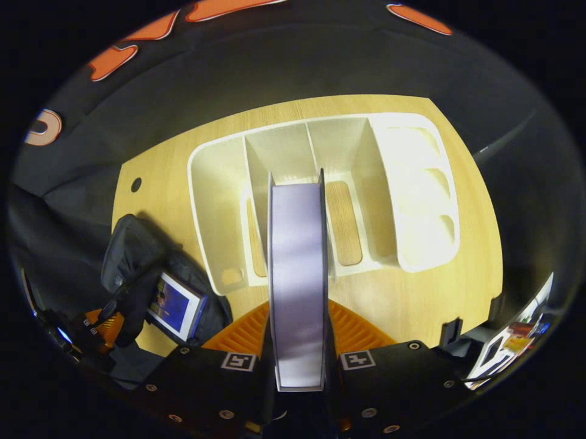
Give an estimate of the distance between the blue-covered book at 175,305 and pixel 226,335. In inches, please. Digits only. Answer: 15.1
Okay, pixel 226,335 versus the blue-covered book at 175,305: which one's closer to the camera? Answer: pixel 226,335
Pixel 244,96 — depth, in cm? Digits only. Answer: 37.5
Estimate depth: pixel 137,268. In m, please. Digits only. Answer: 0.322
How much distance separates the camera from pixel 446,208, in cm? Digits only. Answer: 20.1
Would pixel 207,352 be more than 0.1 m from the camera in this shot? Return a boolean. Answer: False
